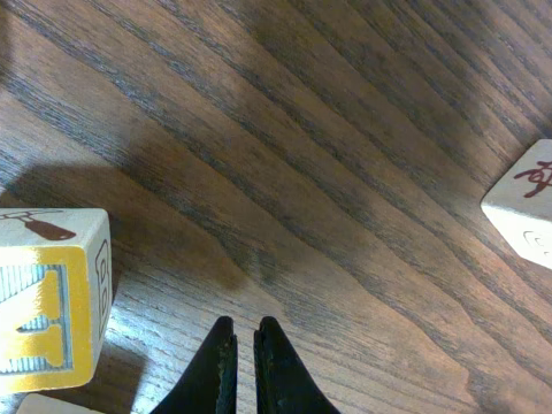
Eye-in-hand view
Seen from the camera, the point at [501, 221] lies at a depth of 4.9 inches.
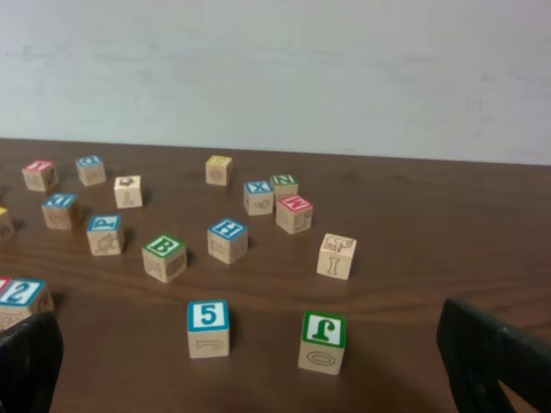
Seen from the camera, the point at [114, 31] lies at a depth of 20.8 inches.
